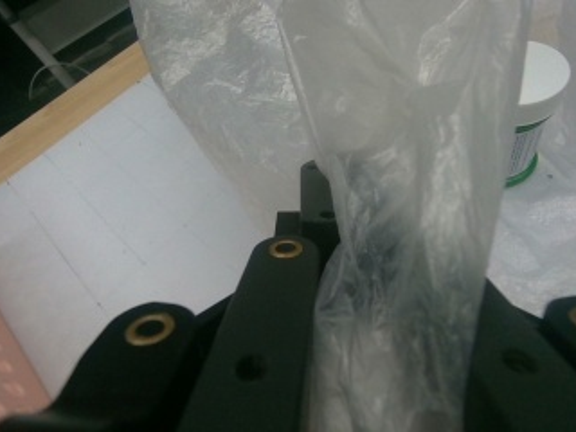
So how far away from us is point (155,260) in this picture? I need it in cm. Digits only.
22
Give a pixel on a jar, and its distance along the optical axis in cm. Write unknown for anything that's not in the picture.
(535,108), 14 cm
